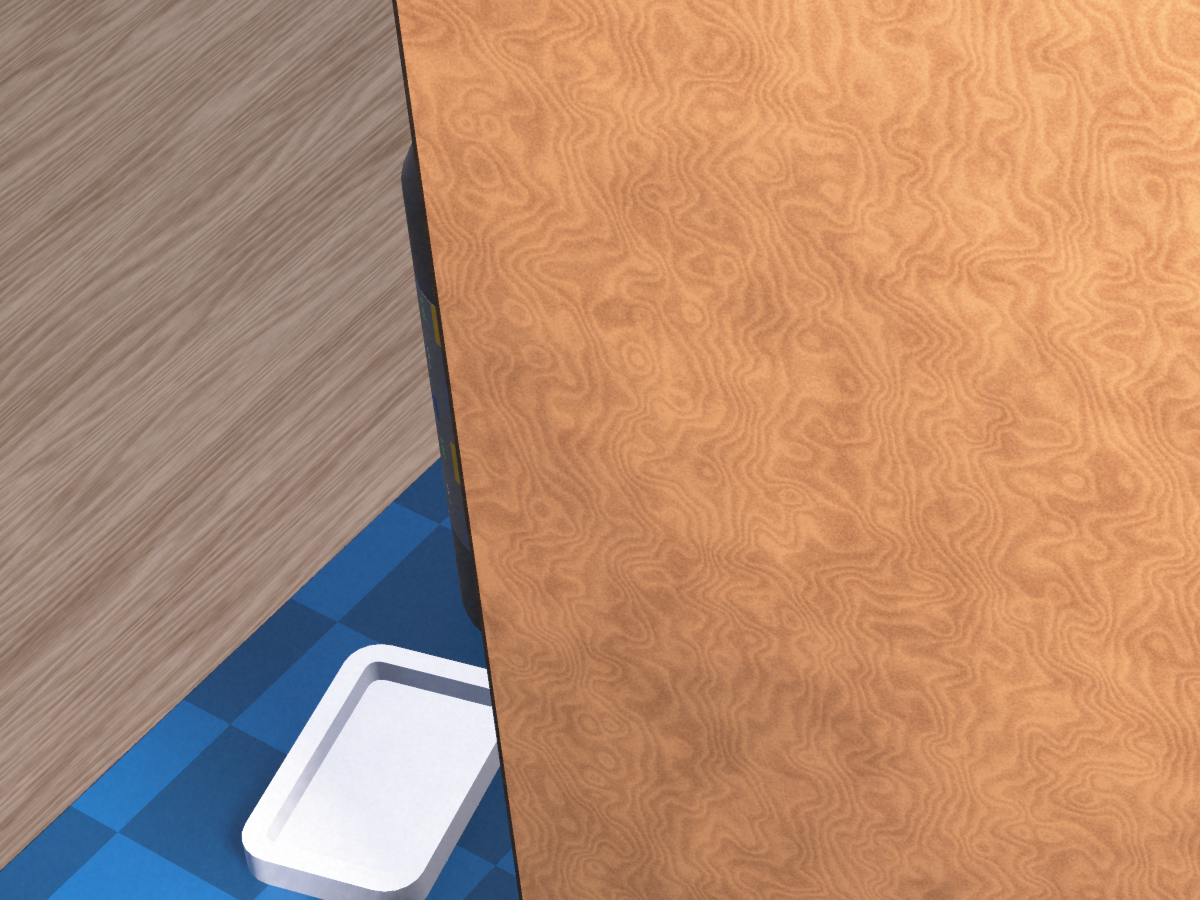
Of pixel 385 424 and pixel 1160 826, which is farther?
pixel 385 424

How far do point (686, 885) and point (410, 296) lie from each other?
1442 millimetres

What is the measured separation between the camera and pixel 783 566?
93.0 cm

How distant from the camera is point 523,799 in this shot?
1041 millimetres

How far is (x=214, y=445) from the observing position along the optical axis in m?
2.364

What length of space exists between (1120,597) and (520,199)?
0.168 meters

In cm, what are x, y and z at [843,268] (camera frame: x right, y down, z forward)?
(5.5, -4.1, 85.3)

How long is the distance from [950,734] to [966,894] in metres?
0.060

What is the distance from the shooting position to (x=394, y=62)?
2.635m

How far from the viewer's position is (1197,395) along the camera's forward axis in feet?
2.731

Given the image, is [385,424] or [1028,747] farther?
[385,424]

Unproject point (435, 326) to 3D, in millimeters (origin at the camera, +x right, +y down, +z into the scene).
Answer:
(-53, -40, 1223)

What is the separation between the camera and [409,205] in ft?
3.928

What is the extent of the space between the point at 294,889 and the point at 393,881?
3.7cm

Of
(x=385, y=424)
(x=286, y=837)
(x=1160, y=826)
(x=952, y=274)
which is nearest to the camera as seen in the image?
(x=952, y=274)

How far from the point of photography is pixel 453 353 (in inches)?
36.62

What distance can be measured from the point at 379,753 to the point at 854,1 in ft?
1.742

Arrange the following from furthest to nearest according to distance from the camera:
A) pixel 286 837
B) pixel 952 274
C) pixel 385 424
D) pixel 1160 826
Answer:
pixel 385 424
pixel 286 837
pixel 1160 826
pixel 952 274

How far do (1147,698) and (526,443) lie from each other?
16.4cm

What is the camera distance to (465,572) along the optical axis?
51.38 inches

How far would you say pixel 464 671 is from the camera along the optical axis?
1.288 m

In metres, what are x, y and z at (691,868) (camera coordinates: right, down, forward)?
(0.025, 0.113, 1.029)

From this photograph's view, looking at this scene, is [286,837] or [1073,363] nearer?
[1073,363]
